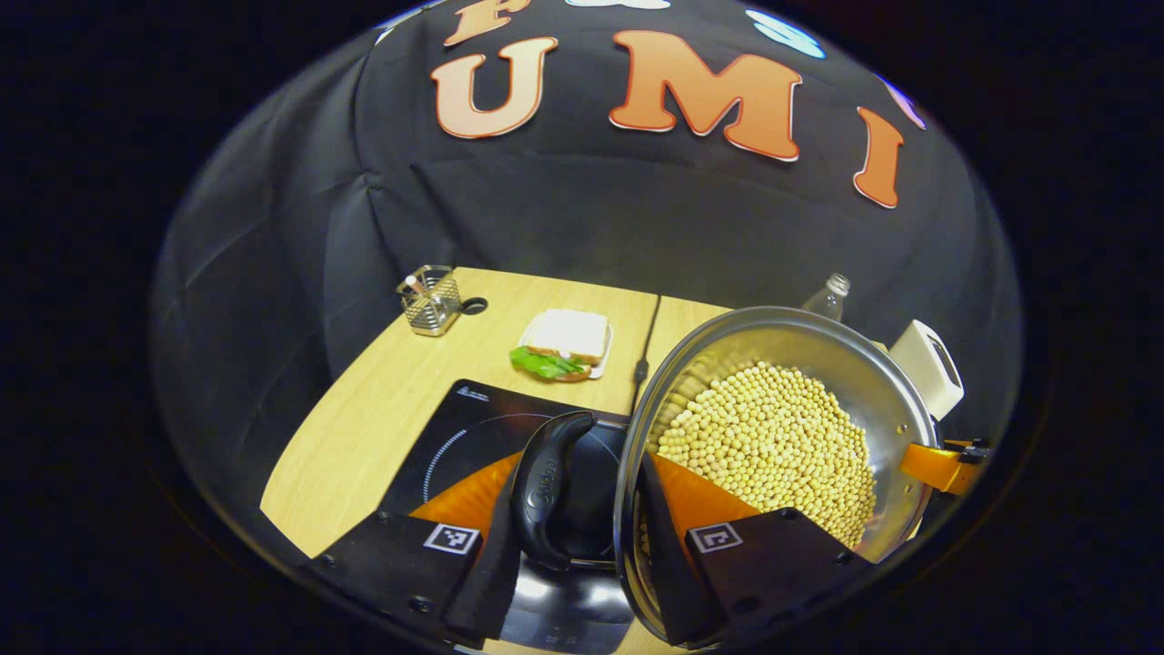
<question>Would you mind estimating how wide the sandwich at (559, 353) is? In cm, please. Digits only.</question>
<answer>11.8</answer>
